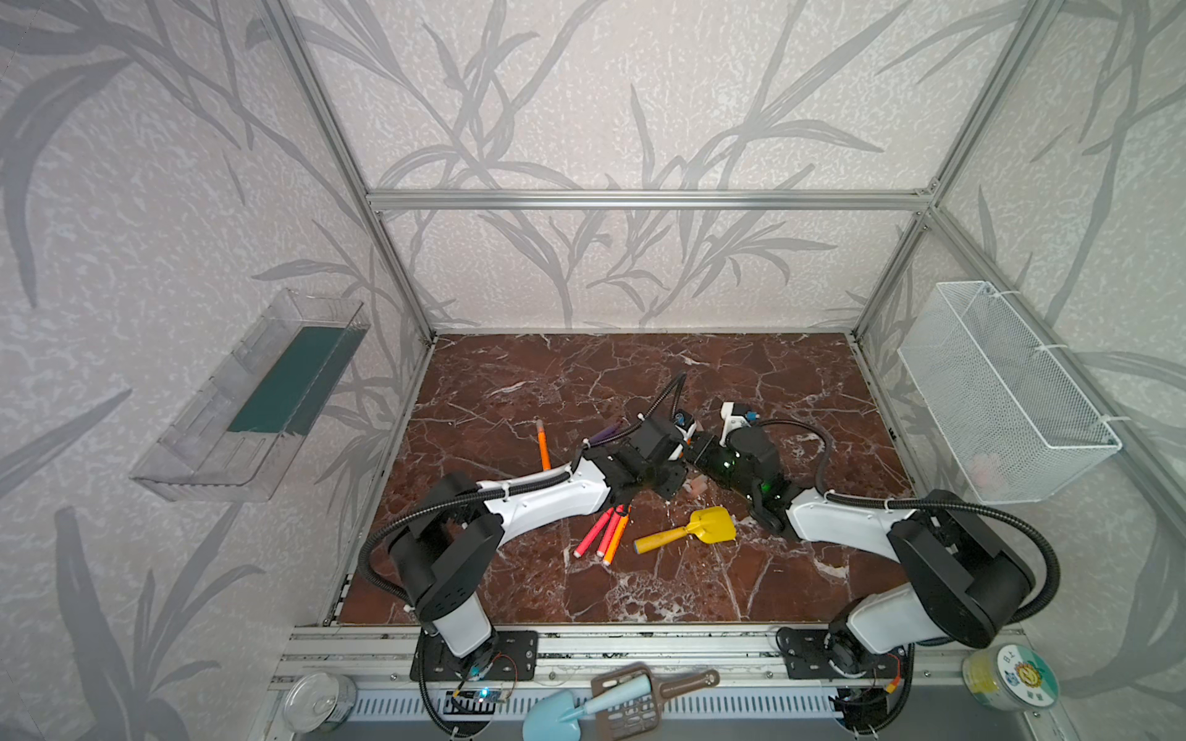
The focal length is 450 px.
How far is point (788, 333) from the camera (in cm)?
123.5
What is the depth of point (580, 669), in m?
0.74
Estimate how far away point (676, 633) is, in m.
0.79
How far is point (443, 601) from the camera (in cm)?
45.7
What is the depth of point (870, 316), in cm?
121.0
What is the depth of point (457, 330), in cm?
126.5
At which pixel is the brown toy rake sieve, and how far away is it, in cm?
(606, 680), 72.9 cm
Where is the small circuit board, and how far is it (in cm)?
(490, 696), 71.5 cm
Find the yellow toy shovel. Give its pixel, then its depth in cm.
(713, 525), 89.8 cm
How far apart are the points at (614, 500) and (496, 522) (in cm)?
20.1
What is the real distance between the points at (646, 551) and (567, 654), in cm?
21.6
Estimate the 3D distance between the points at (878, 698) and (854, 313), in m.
0.88
